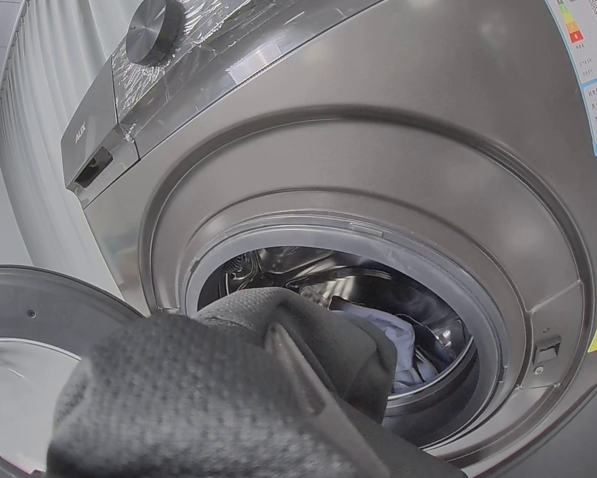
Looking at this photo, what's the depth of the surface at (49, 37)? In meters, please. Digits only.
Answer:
0.760
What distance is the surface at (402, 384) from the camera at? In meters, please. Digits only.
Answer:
0.346
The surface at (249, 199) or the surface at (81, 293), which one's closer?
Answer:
surface at (249, 199)
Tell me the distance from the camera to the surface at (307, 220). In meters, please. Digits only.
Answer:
0.169
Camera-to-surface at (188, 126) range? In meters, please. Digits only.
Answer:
0.160
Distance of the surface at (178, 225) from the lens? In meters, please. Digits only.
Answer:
0.225
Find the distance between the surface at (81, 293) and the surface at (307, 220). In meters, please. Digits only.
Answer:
0.273
